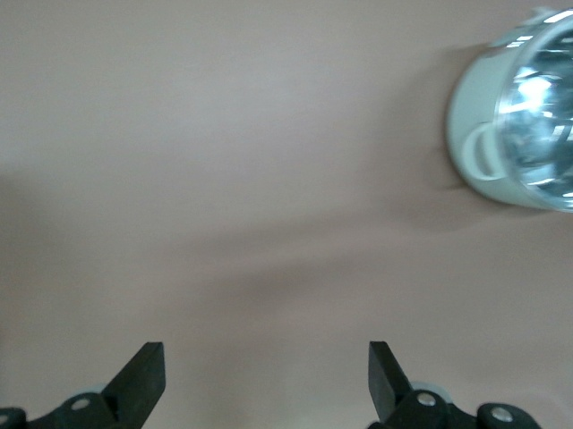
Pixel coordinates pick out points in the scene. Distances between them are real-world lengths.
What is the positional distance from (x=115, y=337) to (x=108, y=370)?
6.3cm

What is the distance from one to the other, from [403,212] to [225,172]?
291 millimetres

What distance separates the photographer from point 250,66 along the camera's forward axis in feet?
1.654

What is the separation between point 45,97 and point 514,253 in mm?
778

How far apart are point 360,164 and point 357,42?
0.584 feet

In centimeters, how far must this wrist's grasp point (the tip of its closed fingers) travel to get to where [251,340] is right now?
45.1

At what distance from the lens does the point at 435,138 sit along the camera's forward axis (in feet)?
1.779

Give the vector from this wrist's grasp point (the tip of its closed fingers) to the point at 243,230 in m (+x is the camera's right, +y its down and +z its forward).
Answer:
(-0.061, -0.044, 0.386)

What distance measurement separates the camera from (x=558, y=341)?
0.627m

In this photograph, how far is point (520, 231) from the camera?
582 mm

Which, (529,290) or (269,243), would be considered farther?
(529,290)

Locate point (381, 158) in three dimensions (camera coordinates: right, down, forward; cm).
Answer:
(14.5, -9.4, 54.3)

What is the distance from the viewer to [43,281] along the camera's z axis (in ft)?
1.790

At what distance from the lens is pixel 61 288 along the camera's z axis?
549 mm

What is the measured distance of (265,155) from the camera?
1.739 feet

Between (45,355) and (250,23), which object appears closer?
(250,23)

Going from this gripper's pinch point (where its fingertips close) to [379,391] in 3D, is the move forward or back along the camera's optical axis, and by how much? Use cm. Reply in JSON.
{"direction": "back", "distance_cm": 2.8}

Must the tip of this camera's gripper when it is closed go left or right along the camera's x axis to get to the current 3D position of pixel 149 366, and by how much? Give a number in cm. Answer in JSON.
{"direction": "left", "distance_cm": 4.4}

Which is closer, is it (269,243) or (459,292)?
(269,243)

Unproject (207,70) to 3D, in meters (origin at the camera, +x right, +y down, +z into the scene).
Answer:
(-0.119, -0.215, 0.501)

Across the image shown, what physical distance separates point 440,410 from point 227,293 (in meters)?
0.496

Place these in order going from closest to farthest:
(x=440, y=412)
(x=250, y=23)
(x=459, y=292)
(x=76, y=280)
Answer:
1. (x=440, y=412)
2. (x=250, y=23)
3. (x=76, y=280)
4. (x=459, y=292)

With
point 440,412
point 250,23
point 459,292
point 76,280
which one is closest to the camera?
point 440,412

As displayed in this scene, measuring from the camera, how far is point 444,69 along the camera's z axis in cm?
52.2

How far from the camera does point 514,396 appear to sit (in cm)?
64.3

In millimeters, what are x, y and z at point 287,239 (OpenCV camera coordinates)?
(-2, 33, 558)

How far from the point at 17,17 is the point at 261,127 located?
0.361m
